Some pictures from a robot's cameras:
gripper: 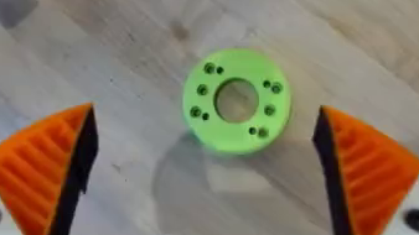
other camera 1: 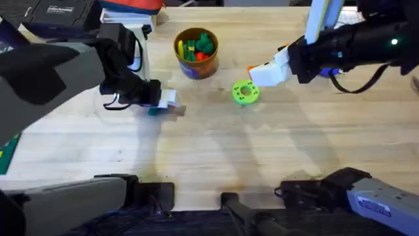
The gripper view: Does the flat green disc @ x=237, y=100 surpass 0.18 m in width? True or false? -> False
